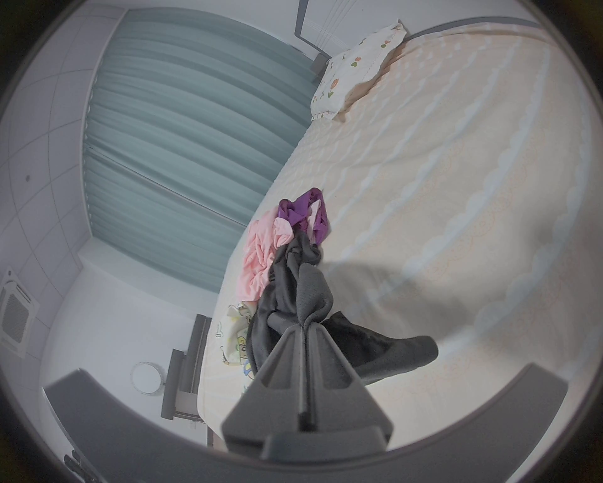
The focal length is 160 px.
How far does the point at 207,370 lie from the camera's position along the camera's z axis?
2.323ft

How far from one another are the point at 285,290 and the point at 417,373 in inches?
7.70

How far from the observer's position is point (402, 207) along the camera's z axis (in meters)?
0.170

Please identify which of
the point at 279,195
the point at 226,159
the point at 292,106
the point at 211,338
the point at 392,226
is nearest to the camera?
the point at 392,226

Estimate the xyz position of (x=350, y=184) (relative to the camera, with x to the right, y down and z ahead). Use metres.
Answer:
(0.091, -0.106, 0.281)

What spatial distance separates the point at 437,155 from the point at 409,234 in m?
0.106

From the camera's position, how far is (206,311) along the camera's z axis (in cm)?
235.3

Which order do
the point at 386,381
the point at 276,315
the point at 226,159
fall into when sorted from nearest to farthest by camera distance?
the point at 386,381
the point at 276,315
the point at 226,159

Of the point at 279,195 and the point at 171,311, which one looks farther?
the point at 171,311

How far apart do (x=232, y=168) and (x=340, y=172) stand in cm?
140.5

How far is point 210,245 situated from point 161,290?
4.235 feet

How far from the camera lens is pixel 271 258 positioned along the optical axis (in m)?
0.341

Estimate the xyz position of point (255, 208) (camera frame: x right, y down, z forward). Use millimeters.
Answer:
(-490, -366, 1693)

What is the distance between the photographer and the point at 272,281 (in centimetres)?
32.0

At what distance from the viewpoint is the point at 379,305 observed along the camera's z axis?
15.1 centimetres

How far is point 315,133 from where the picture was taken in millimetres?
696

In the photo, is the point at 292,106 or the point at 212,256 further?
the point at 212,256

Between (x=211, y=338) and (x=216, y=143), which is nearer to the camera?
(x=211, y=338)

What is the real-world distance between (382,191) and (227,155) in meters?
1.535

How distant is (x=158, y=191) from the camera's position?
54.93 inches

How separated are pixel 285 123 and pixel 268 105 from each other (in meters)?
0.208

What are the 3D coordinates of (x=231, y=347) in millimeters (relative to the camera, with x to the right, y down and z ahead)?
(-132, 200, 262)

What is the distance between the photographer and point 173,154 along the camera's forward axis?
1199 millimetres
